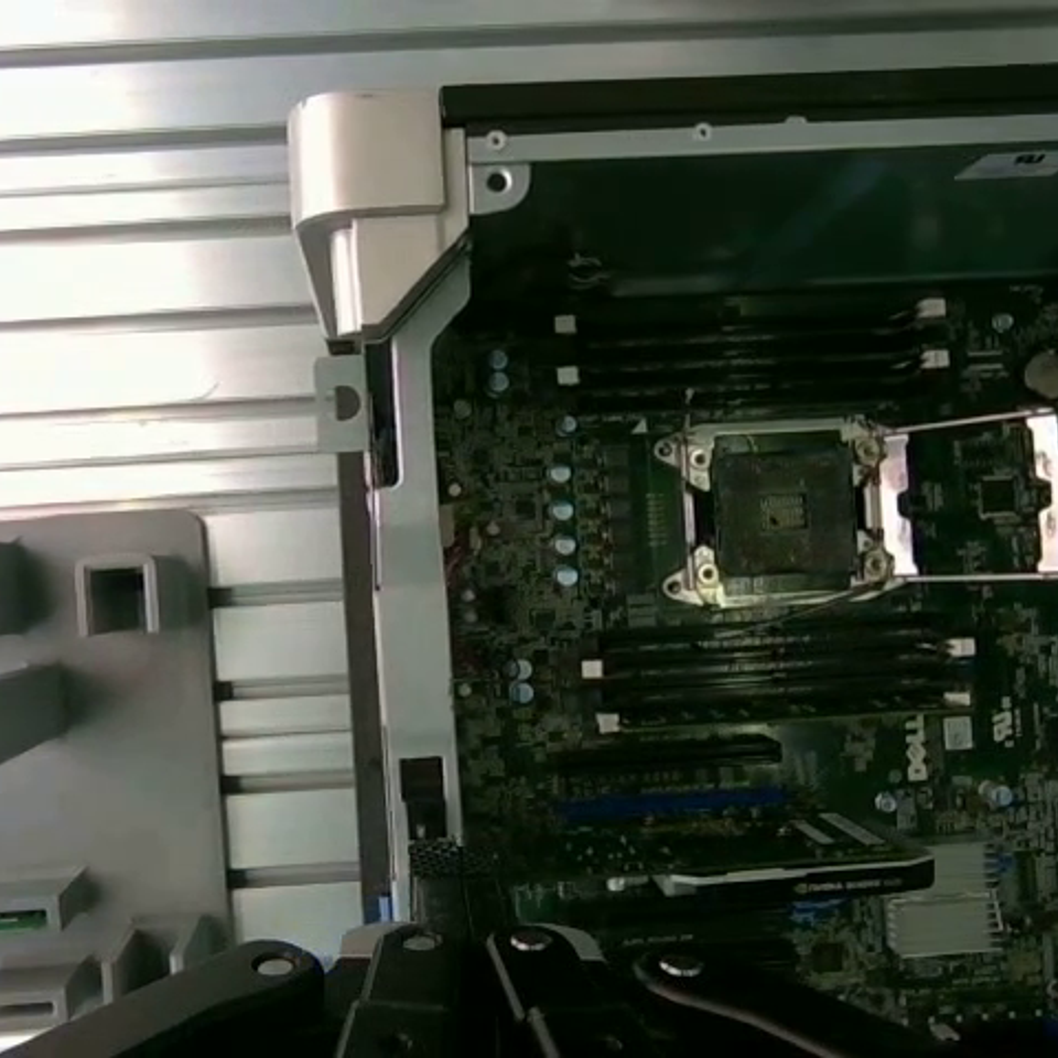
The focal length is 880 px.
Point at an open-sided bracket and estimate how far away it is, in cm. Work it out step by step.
Position in the image: (342, 384)
Opposite edges: (338, 358), (344, 450)
Apparent span = √((344 − 338)² + (450 − 358)²) = 92 px
Actual span ≈ 2.3 cm
Depth = focal length × actual span ÷ apparent span = 880 × 2.3 ÷ 92 = 22.0 cm
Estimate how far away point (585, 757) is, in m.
0.350
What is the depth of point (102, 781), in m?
0.363
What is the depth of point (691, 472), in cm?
35.5
